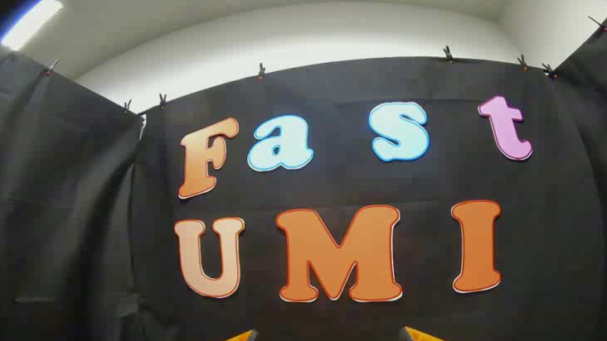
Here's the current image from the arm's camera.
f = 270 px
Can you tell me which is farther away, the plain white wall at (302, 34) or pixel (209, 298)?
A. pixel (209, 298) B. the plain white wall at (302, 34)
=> B. the plain white wall at (302, 34)
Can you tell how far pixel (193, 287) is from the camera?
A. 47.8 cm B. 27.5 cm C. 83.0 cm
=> C. 83.0 cm
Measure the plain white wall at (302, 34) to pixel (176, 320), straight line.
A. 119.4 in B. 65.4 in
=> B. 65.4 in
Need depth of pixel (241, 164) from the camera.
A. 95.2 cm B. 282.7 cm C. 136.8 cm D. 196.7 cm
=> A. 95.2 cm
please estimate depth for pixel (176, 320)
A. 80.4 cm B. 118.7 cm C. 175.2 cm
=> A. 80.4 cm
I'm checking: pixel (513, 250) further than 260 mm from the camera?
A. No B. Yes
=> B. Yes
